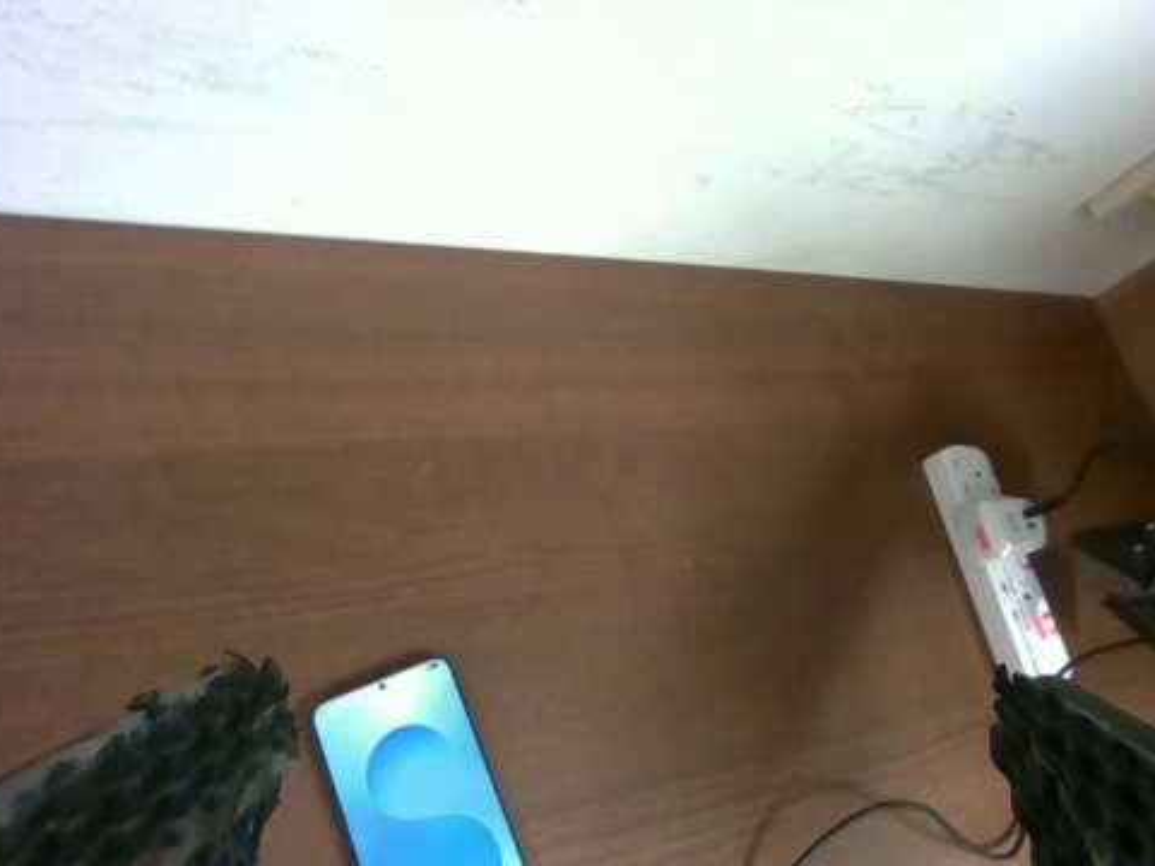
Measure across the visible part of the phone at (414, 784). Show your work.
Physical size ≈ 7.2 cm
Endpoints: (342, 811), (484, 759)
Size in pixels = √((484 - 342)² + (811 - 759)²) = 151 px
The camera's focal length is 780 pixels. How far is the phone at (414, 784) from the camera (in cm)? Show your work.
Depth = focal length × physical size / size in pixels = 780 × 7.2 / 151 = 37.2 cm
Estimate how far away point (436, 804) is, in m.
0.40
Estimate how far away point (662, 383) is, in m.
0.59
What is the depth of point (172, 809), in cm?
7.9
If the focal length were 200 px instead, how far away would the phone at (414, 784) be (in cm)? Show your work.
Depth = focal length × physical size / size in pixels = 200 × 7.2 / 151 = 9.5 cm
